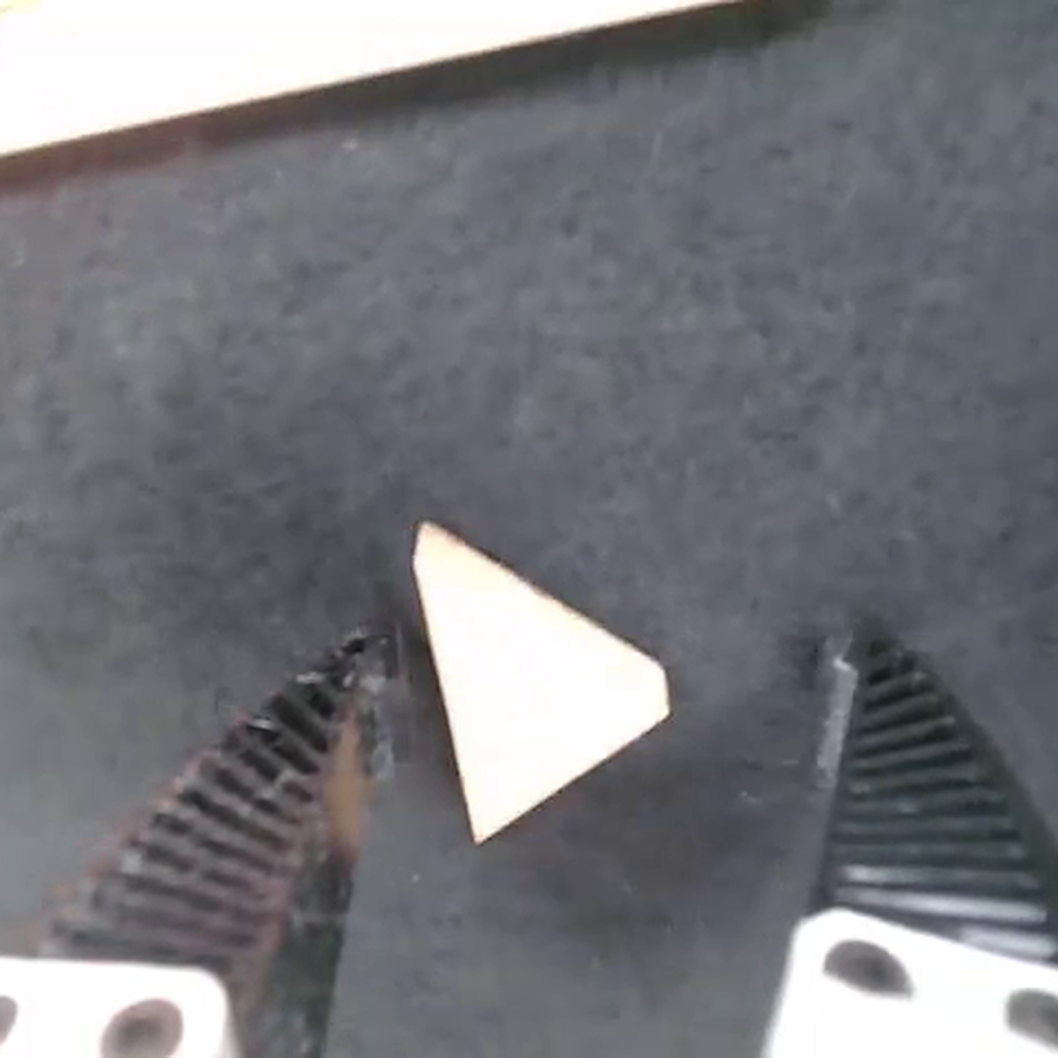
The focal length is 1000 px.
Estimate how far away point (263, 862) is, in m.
0.09
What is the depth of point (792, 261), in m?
0.09
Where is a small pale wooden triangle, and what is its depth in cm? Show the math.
Location: (527, 686)
Edges: (440, 685), (627, 643)
Span in pixels = √((627 - 440)² + (685 - 643)²) = 192 px
Physical span ≈ 2.3 cm
Distance from the camera = focal length × physical span / span in pixels = 1000 × 2.3 / 192 = 12.0 cm
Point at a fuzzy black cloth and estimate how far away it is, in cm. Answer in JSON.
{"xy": [940, 331], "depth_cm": 9.6}
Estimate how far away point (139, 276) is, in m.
0.10
